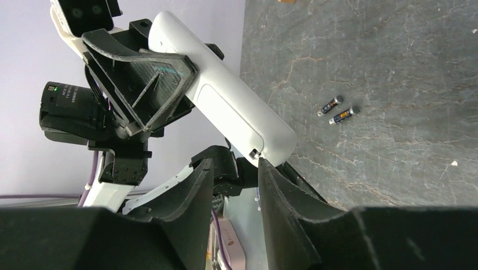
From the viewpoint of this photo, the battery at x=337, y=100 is 294 millimeters away.
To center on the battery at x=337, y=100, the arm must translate right.
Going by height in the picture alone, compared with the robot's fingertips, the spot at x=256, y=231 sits lower.
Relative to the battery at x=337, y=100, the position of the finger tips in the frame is lower.
